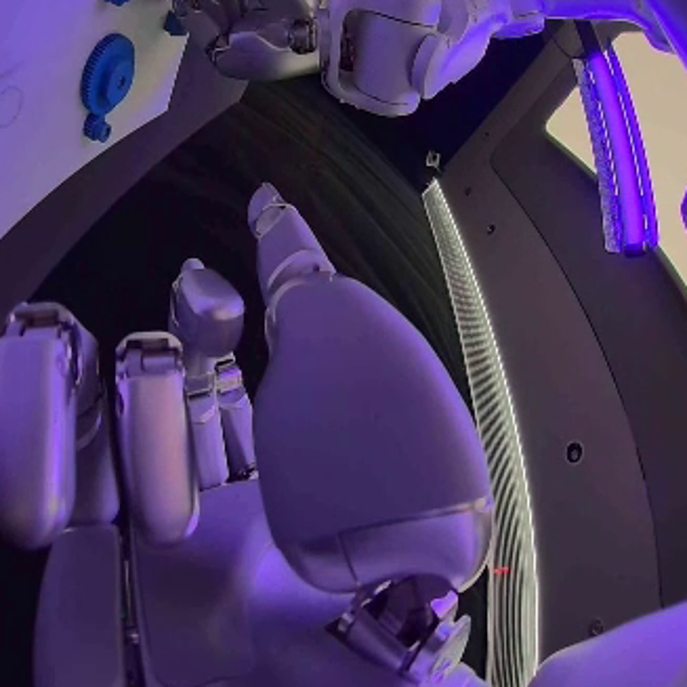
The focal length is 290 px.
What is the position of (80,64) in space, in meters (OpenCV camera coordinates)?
(-0.183, -0.167, 0.102)

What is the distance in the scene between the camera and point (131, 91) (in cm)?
18.5

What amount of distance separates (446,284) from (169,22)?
7.096ft

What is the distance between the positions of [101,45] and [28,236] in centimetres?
15.5

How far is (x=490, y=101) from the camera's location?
2418mm

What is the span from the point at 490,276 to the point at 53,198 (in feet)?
6.88

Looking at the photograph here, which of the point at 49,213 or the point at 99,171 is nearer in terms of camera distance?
the point at 49,213

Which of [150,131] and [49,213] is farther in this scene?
[150,131]

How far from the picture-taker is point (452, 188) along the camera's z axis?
250.6cm

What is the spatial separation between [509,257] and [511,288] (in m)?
0.20

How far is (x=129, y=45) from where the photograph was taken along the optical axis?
5.13 inches

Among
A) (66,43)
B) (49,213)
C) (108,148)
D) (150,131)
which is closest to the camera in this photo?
(66,43)

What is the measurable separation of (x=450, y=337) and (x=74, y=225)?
179.1 cm

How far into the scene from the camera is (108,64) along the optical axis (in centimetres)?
12.0

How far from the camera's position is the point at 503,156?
6.858 feet

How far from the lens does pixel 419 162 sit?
2700 millimetres

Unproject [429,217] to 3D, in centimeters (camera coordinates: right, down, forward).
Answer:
(85.8, -93.9, 260.0)

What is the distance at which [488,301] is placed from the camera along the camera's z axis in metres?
1.75

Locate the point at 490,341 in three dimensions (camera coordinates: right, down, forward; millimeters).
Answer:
(892, 4, 1634)

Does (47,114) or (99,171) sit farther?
(99,171)

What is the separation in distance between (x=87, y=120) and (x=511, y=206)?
2.34 meters

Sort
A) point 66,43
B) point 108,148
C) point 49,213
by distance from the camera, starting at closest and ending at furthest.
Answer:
point 66,43 < point 49,213 < point 108,148

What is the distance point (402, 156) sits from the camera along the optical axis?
8.681ft
